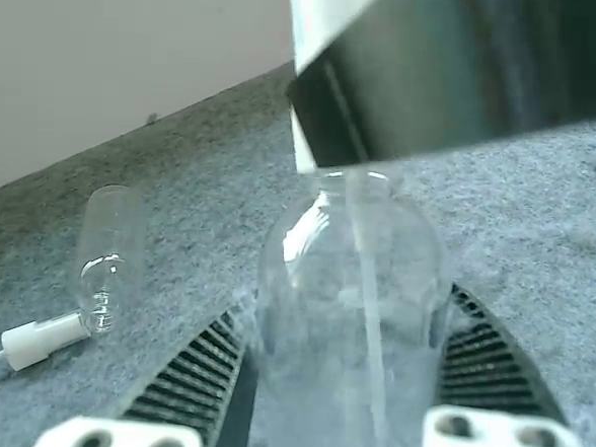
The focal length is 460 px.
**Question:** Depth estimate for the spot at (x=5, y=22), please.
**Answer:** 14.3 in

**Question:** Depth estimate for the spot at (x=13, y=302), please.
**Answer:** 11.7 in

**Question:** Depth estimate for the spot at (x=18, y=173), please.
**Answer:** 16.4 in

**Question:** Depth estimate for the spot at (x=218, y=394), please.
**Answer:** 3.7 in

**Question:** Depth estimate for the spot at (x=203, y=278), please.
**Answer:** 11.6 in

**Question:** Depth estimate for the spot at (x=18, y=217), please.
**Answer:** 14.6 in

